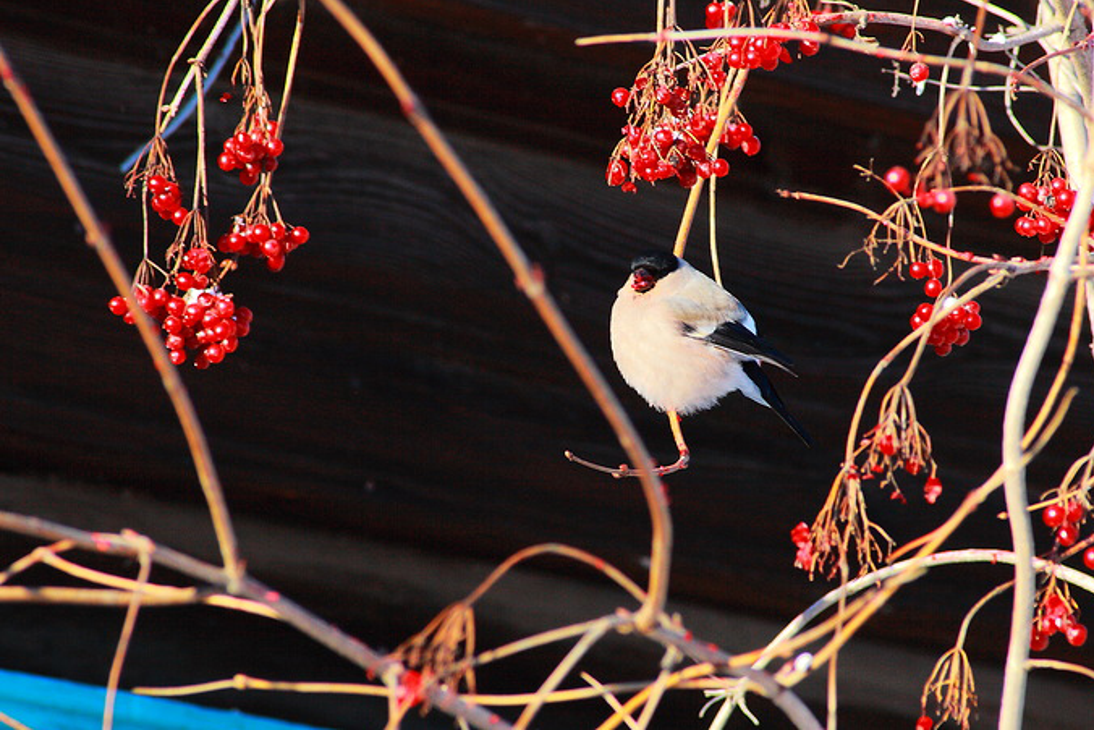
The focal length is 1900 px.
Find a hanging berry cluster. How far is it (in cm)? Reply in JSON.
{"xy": [190, 251], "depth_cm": 82.9}
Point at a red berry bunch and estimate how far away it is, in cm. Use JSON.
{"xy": [191, 321], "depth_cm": 85.5}
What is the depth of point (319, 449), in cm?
118.0
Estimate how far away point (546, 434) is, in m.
1.20
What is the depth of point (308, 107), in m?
1.12
